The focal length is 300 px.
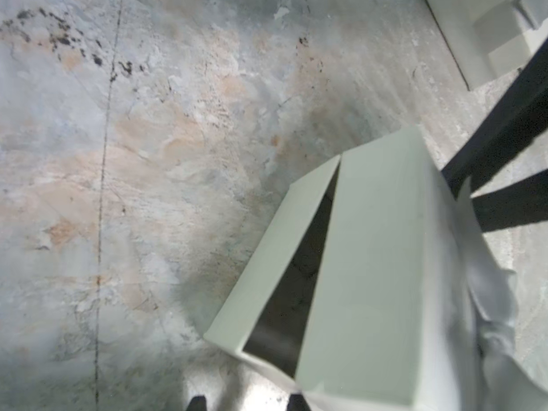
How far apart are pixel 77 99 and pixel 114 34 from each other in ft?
0.099

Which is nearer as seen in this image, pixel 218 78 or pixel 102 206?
pixel 102 206

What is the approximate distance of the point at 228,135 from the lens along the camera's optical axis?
0.129m

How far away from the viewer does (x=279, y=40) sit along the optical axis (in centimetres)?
15.5

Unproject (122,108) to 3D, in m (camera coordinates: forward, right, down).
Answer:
(0.110, -0.057, -0.033)

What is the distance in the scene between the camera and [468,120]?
0.723 feet

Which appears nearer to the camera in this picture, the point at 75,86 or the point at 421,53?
the point at 75,86

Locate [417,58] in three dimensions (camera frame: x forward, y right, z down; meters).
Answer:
(0.207, 0.088, -0.085)

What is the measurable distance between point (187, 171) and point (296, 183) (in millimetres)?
48

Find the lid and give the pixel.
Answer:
[371, 277]

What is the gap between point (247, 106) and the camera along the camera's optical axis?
5.40 inches

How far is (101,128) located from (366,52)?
0.150 metres

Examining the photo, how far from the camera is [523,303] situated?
20.5 centimetres

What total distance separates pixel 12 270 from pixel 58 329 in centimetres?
2.2

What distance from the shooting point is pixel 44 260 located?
87 mm

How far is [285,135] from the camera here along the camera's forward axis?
0.144m

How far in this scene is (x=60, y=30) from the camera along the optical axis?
106 mm

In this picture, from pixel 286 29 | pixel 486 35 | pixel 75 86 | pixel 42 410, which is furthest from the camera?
pixel 486 35
